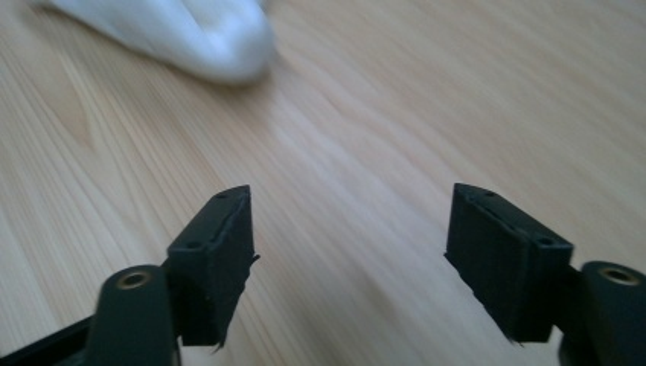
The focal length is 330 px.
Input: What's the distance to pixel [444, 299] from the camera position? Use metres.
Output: 0.13 metres
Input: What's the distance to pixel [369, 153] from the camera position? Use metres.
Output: 0.16 metres
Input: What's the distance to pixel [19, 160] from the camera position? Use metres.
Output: 0.14 metres
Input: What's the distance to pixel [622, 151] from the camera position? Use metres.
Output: 0.17 metres
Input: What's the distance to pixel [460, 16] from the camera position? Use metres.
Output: 0.22 metres
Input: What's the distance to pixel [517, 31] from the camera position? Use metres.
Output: 0.22 metres
